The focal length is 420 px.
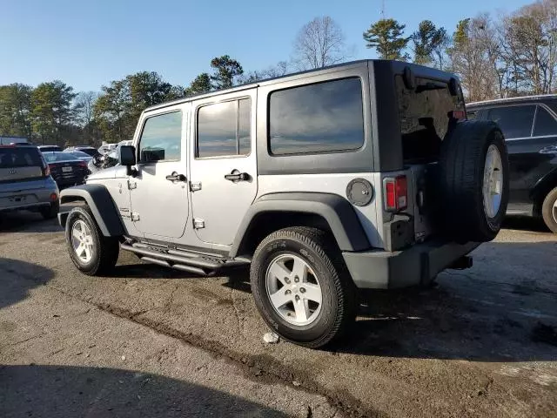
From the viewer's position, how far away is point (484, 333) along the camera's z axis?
3.28 meters

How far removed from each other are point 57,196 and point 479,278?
29.1 ft

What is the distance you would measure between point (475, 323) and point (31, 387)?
3.37 m

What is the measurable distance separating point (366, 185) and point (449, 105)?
1530 mm

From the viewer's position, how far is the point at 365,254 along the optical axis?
2.80m

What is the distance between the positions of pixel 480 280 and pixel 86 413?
383 centimetres

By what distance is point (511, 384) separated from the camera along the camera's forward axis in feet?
8.53

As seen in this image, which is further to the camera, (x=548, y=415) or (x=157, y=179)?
(x=157, y=179)

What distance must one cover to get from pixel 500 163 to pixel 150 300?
3.55 meters

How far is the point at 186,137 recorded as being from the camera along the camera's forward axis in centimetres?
414

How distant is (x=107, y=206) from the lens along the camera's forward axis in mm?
4980

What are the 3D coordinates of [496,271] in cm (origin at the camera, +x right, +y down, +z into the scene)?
(244, 70, 469)

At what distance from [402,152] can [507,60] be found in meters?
36.9

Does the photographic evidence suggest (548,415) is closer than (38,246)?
Yes

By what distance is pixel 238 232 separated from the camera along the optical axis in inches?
137

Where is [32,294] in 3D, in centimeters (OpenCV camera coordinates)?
(-277, 97, 472)

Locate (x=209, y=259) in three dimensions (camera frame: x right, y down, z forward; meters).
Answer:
(-0.66, 0.48, 3.97)

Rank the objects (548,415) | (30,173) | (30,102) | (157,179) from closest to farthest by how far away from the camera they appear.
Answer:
(548,415) → (157,179) → (30,173) → (30,102)

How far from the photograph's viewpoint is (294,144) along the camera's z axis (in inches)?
128

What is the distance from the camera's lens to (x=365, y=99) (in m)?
2.85

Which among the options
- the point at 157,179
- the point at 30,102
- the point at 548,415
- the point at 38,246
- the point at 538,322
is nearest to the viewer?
the point at 548,415

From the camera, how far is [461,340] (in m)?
3.20
